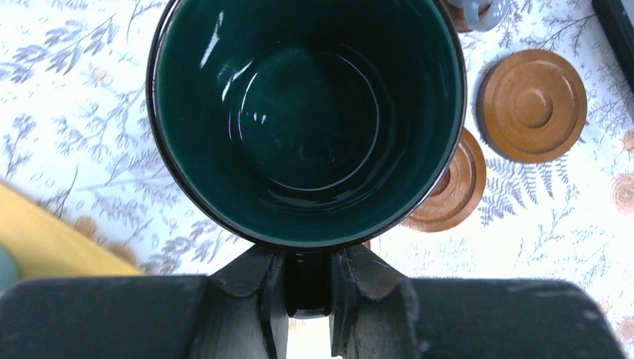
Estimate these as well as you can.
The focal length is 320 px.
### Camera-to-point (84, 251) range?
27.2 cm

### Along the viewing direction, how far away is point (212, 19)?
10.3 cm

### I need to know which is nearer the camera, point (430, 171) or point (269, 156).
Point (430, 171)

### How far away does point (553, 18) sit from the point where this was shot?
31.8 cm

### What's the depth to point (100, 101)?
27.5 cm

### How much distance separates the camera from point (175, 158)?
9.3 cm

